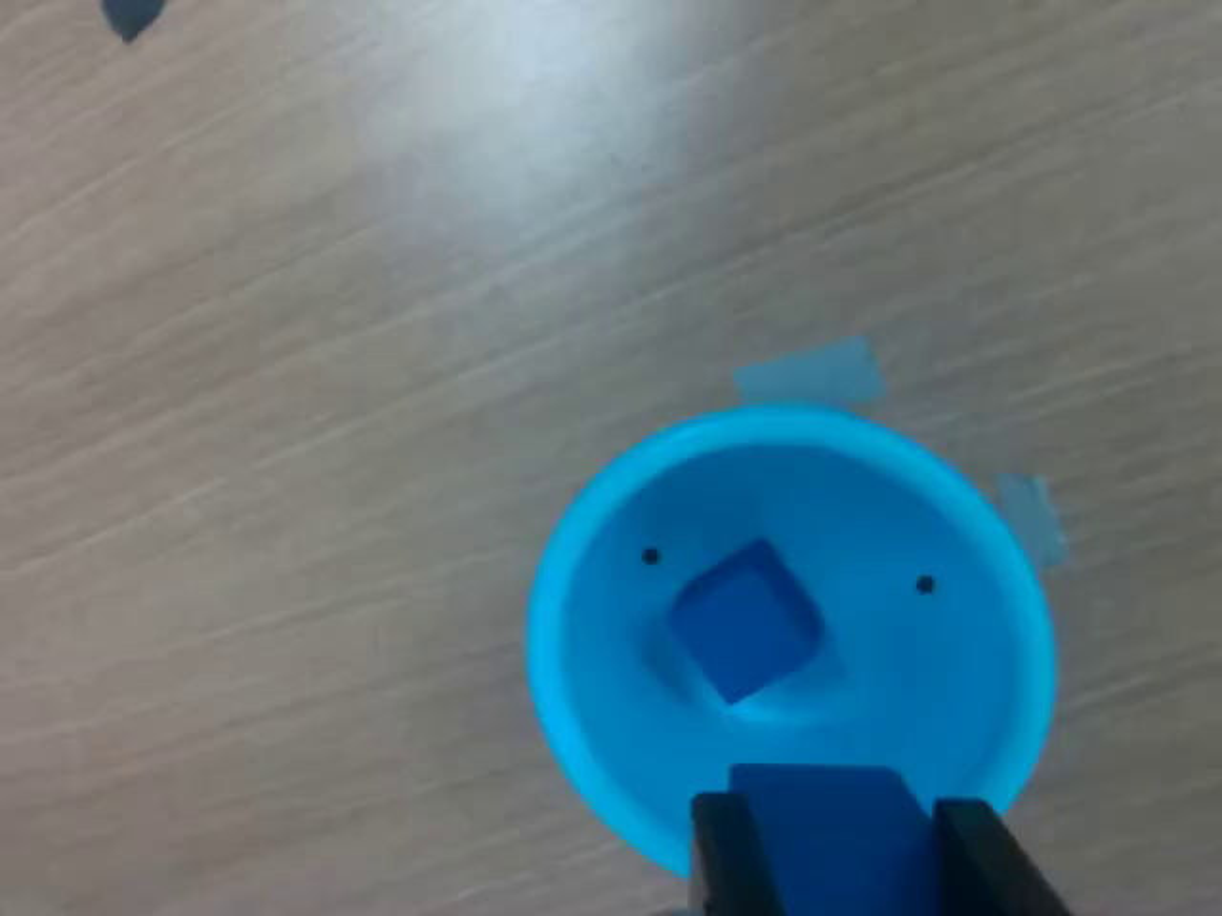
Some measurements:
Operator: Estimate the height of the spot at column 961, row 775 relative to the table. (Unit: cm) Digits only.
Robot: 6.9
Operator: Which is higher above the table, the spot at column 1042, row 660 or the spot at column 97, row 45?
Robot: spot at column 1042, row 660
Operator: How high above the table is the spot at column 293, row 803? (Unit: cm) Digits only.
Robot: 0.0
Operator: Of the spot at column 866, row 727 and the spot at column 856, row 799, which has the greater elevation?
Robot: spot at column 856, row 799
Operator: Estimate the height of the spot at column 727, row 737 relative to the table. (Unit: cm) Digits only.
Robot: 1.7
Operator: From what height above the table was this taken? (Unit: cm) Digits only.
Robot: 28.9
